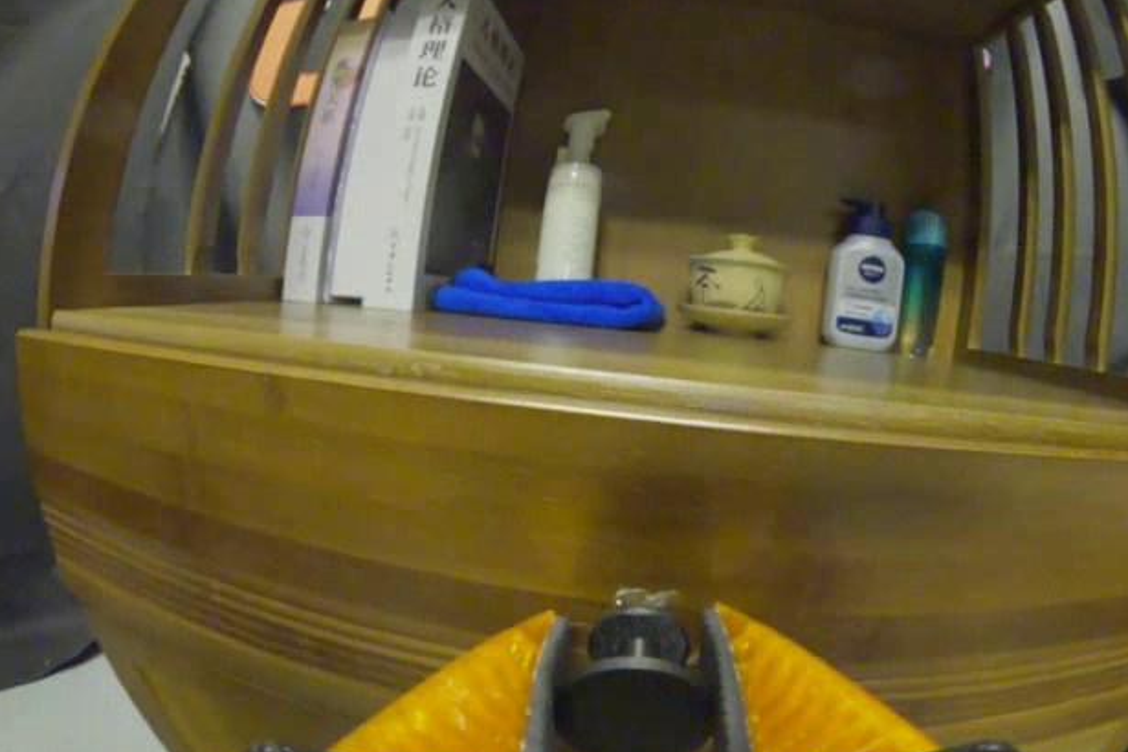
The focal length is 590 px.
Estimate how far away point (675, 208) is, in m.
0.48
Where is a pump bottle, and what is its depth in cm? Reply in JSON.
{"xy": [569, 197], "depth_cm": 43.2}
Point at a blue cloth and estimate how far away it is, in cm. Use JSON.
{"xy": [547, 301], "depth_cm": 34.8}
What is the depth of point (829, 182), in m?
0.47
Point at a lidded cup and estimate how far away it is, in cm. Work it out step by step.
Position in the image: (736, 279)
Edge pixels: (688, 278), (784, 289)
Size in the image = sqrt((784 - 688)^2 + (289 - 278)^2) = 97 px
Physical size: about 7.0 cm
Depth = focal length * physical size / size in the image = 590 * 7.0 / 97 = 42.6 cm
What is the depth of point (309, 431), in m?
0.14
